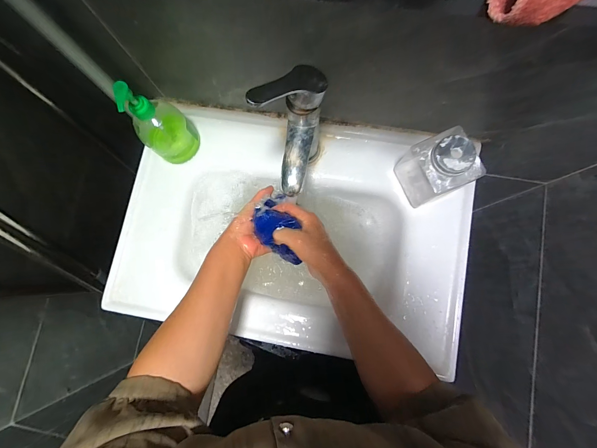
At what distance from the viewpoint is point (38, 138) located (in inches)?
21.02

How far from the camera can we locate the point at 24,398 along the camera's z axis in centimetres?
58.7

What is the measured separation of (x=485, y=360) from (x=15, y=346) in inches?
40.96

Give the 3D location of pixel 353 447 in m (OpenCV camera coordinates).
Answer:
(0.046, 0.186, 0.227)

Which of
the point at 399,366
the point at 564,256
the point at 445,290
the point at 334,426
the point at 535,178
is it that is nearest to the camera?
the point at 334,426

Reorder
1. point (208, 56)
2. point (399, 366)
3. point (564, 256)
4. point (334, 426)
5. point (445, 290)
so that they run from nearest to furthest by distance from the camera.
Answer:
point (334, 426) < point (399, 366) < point (208, 56) < point (445, 290) < point (564, 256)

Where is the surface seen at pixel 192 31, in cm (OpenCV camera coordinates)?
(-13.6, -24.6, 36.3)

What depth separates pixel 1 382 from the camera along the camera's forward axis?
536 millimetres

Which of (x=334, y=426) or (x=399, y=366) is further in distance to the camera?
(x=399, y=366)

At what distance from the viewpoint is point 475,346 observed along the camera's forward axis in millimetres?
710

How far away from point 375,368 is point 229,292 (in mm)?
207

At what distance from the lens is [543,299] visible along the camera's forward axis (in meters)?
0.55

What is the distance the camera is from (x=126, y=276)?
50.3 cm

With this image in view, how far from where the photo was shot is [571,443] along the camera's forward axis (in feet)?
1.44

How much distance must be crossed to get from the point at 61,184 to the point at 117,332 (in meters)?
0.51

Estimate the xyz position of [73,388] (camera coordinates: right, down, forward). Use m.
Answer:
(-0.593, 0.435, 0.720)

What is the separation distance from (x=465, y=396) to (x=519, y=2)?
32.7cm

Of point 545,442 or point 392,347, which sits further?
point 545,442

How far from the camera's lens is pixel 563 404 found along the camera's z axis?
469mm

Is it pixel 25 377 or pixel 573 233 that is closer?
pixel 573 233

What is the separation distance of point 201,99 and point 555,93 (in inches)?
20.54

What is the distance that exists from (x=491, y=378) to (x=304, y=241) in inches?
24.66

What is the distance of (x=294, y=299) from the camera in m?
0.49
